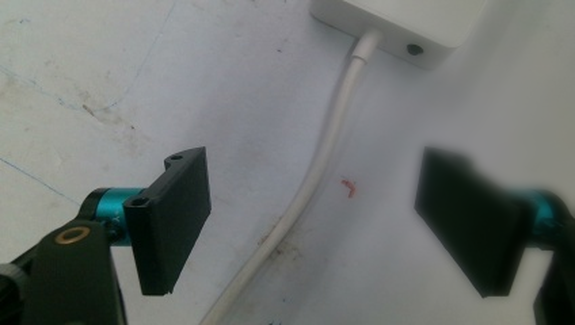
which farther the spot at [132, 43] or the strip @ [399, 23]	spot at [132, 43]
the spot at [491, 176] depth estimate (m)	0.165
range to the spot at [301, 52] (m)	0.179
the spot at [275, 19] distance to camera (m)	0.182
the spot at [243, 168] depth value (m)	0.179
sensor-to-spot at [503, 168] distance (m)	0.165
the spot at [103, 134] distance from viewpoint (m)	0.189
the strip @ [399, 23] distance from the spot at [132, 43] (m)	0.164
